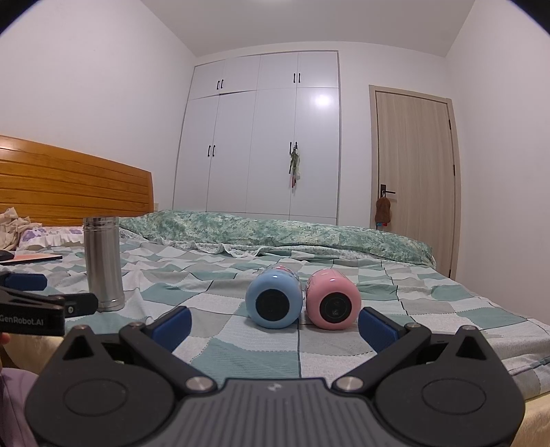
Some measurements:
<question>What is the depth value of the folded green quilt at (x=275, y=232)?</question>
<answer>118.2 cm</answer>
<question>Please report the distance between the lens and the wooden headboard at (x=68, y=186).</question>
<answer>121.6 cm</answer>
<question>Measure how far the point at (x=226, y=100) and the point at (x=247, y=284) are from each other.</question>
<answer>253.0 cm</answer>
